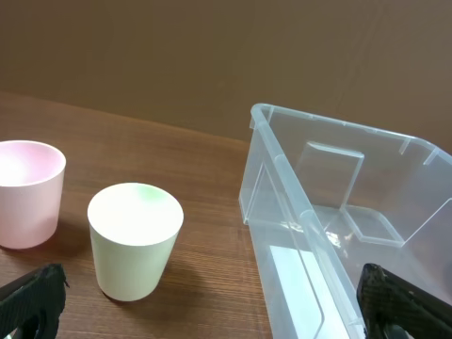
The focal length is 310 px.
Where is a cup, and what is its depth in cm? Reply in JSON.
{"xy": [15, 169], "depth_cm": 30.2}
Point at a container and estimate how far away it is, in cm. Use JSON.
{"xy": [358, 197], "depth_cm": 47.6}
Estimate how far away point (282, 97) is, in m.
0.589
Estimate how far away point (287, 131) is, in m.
0.433
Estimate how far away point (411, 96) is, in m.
0.588
